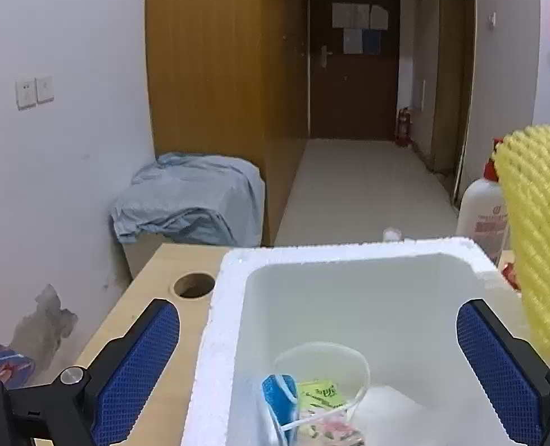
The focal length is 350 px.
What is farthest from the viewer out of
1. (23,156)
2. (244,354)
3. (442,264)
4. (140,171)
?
(140,171)

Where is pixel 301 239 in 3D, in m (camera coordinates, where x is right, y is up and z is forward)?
(0.155, -0.097, 2.044)

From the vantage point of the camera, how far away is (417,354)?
9.53 inches

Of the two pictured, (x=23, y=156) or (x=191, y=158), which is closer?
(x=23, y=156)

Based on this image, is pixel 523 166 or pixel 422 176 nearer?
pixel 523 166

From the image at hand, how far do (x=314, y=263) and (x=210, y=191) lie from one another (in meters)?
1.21

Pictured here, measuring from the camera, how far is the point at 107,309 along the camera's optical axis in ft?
4.36

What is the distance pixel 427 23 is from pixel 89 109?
3082mm

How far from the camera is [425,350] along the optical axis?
0.24 metres

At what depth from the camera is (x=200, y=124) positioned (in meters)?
1.62

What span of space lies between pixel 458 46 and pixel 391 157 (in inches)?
54.17

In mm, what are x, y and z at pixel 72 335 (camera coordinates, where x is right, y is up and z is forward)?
(-769, -426, 1089)

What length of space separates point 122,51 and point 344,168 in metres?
2.29

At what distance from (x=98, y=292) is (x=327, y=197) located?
1781 mm

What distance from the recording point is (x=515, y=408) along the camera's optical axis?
2.40 inches

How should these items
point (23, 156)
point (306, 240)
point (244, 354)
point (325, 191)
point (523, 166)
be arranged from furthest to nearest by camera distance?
point (325, 191)
point (306, 240)
point (23, 156)
point (244, 354)
point (523, 166)

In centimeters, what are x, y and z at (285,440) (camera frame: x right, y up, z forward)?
(0.2, -12.5, 17.0)

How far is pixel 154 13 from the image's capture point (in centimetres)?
137.9

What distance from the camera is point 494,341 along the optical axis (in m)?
0.08

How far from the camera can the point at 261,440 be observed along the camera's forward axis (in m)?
0.16

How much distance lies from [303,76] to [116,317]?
3.25 metres

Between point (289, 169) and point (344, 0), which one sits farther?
point (344, 0)

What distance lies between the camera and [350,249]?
0.22 metres
